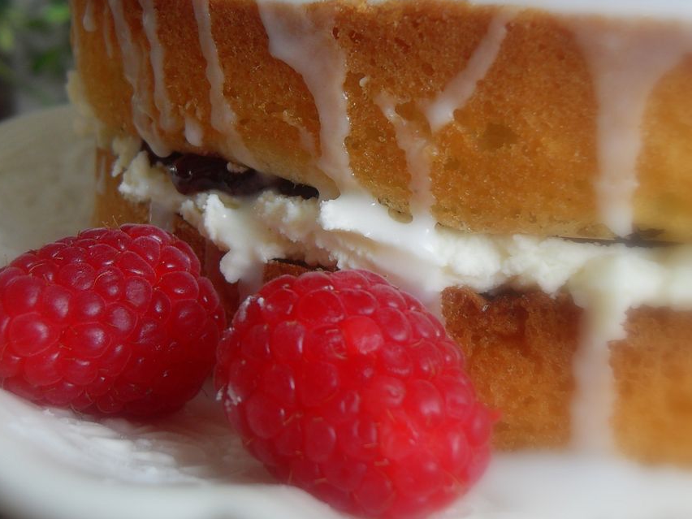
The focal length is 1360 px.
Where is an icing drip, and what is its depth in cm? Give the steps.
Pixel: (317, 75)
Opposite edges: (292, 6), (352, 188)
Size in the image = sqrt((352 - 292)^2 + (188 - 6)^2) = 192 px
Actual size ≈ 2.0 cm
Depth = focal length * actual size / size in the image = 1360 * 2.0 / 192 = 14.2 cm
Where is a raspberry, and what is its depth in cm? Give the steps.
Pixel: (352, 396)
Opposite edges: (240, 309), (471, 483)
Size in the image = sqrt((471 - 240)^2 + (483 - 309)^2) = 289 px
Actual size ≈ 2.6 cm
Depth = focal length * actual size / size in the image = 1360 * 2.6 / 289 = 12.2 cm
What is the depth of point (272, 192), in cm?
15.2
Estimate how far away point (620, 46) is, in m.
0.129
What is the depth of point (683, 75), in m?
0.129
